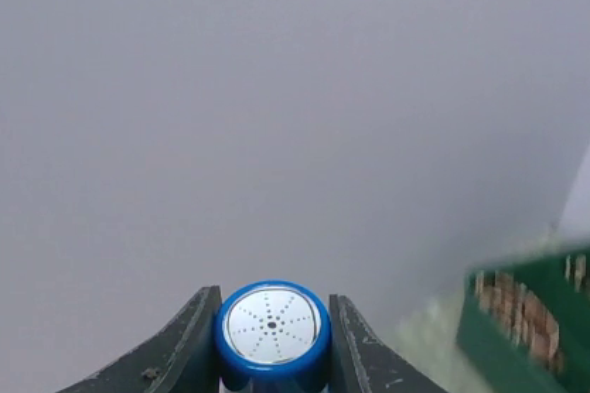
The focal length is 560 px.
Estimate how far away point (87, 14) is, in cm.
24.9
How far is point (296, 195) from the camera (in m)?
0.40
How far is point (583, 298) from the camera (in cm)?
54.0
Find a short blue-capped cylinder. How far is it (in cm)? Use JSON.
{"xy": [270, 328], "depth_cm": 11.4}
